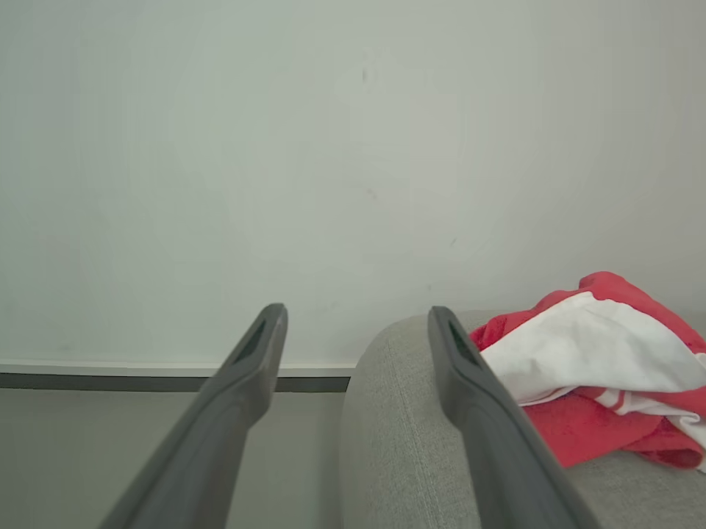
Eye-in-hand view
Depth estimate for the seat at <391, 412>, please. Use a full sentence.
Answer: The photo places the seat at <391, 412> at a depth of 308 mm.
Need depth of the crumpled garment at <617, 383> from the camera. Use a full sentence.
Answer: The scene depth at the crumpled garment at <617, 383> is 191 mm.
Say which is nearer to the lens: pixel <273, 271> or pixel <591, 438>. Use a full sentence.
Answer: Looking at pixel <273, 271> and pixel <591, 438>, the camera sits closer to pixel <591, 438>.
Compared with pixel <182, 260>, is pixel <364, 437> farther from the camera? (Y/N)
Answer: N.
